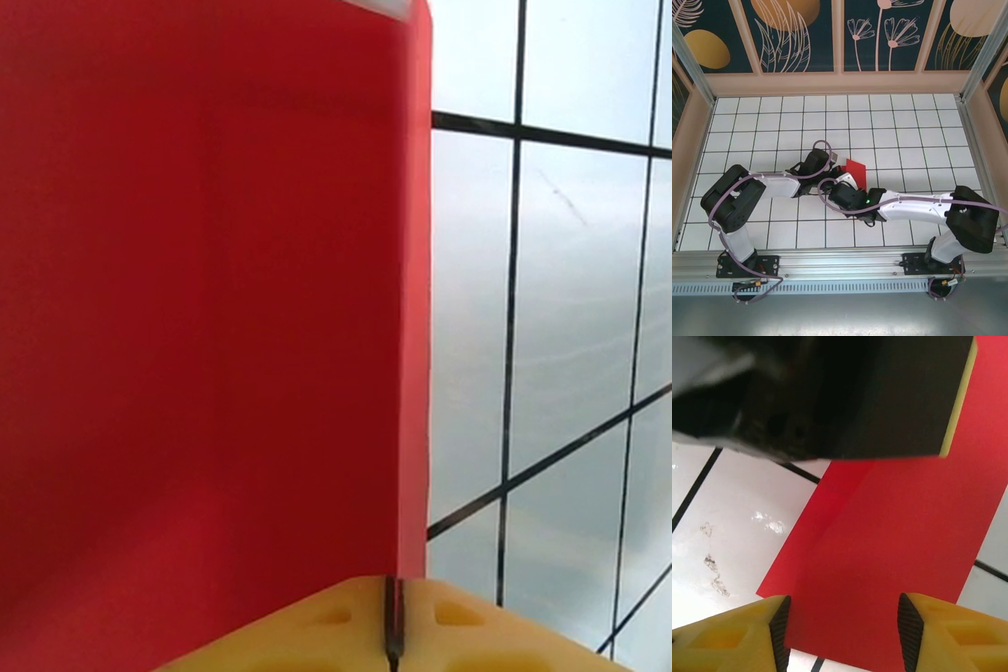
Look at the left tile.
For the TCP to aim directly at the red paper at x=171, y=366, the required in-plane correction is 36 mm left and 19 mm up.
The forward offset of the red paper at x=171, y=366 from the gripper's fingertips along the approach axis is 33 mm.
